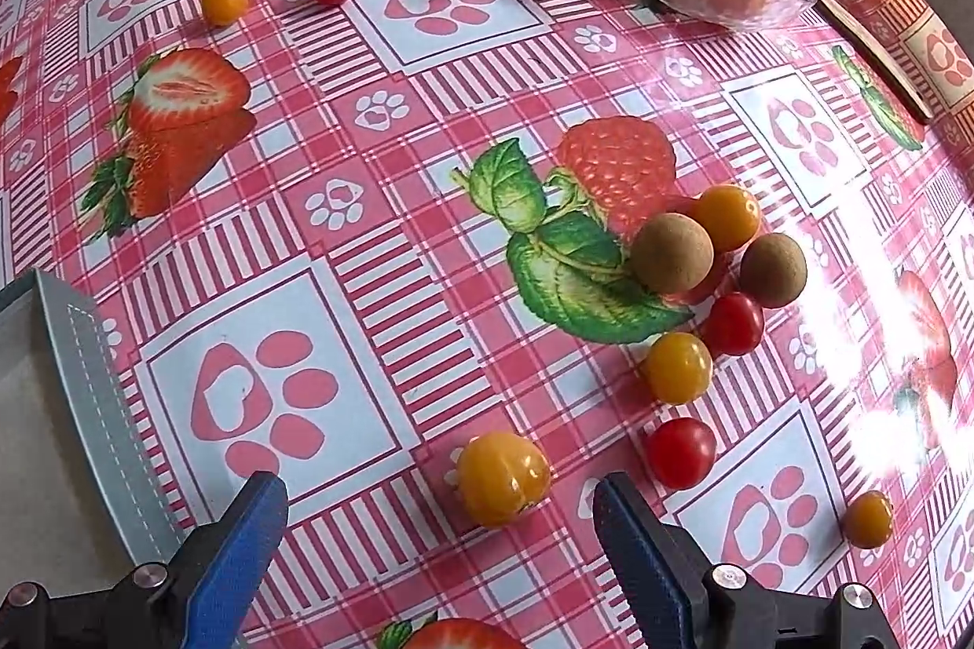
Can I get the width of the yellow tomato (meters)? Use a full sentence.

A grasp on the yellow tomato requires a jaw opening of about 0.024m.

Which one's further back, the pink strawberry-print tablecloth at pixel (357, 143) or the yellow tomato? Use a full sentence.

For the pink strawberry-print tablecloth versus the yellow tomato, the deeper object is the pink strawberry-print tablecloth.

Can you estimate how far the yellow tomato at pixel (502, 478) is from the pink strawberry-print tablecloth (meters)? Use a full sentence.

The pink strawberry-print tablecloth and the yellow tomato are 0.118m apart.

